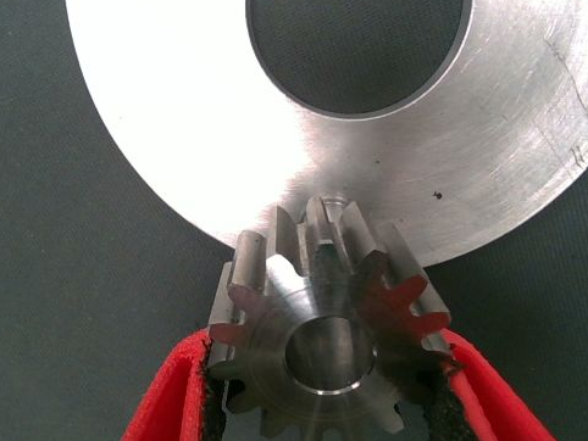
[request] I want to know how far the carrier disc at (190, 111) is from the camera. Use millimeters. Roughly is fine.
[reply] The depth is 124 mm.
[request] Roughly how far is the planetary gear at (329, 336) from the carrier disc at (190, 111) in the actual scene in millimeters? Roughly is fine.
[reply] Best guess: 73 mm.
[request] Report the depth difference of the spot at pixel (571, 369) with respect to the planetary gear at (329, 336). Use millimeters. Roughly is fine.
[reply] Looks like 68 mm.
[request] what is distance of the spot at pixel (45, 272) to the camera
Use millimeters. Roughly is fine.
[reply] 147 mm from the camera.
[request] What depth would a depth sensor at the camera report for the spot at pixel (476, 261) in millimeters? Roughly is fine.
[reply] 135 mm.
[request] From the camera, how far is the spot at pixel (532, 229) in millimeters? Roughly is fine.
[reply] It's roughly 131 mm from the lens.
